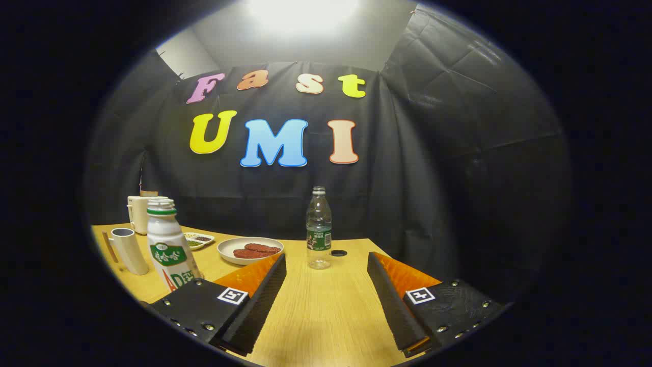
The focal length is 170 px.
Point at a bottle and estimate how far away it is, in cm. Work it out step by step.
Position in the image: (318, 214)
Edge pixels: (306, 227), (331, 227)
Apparent size = 331 - 306 = 25 px
True size ≈ 5.8 cm
Distance from the camera = focal length × true size / apparent size = 170 × 5.8 / 25 = 39.4 cm
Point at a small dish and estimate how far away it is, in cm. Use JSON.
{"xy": [234, 243], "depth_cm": 42.5}
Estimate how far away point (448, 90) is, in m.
0.485
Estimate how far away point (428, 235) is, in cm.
65.7
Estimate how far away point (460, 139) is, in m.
0.518
